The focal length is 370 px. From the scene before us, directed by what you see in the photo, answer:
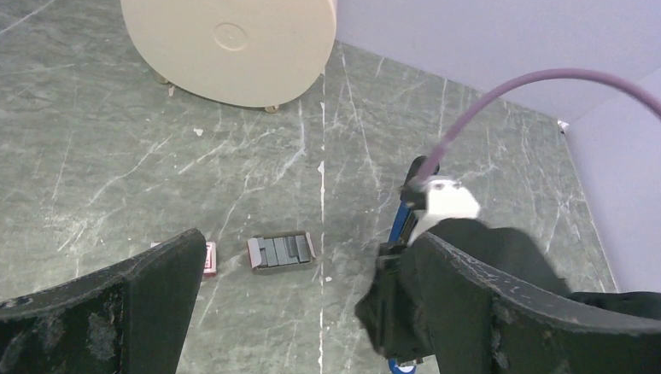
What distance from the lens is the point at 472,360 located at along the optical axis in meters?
0.09

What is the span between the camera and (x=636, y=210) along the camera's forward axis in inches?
29.39

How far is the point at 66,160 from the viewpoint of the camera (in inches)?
16.13

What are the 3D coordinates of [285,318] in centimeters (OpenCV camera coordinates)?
(-5.3, 15.5, 42.8)

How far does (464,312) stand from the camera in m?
0.10

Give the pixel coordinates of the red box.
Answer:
(211, 259)

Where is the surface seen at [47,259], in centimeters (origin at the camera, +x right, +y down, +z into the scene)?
(-28.5, 7.3, 36.0)

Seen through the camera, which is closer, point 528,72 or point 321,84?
point 321,84

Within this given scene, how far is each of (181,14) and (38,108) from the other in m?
0.21

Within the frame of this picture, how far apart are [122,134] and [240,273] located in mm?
225

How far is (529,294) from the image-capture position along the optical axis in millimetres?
84

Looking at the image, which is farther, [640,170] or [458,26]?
[640,170]

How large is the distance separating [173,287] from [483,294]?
92 mm

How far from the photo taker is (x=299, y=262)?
0.46 m

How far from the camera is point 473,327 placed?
92mm

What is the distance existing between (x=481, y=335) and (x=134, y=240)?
1.324 ft

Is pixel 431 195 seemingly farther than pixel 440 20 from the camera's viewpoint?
No

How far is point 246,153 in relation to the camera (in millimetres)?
508
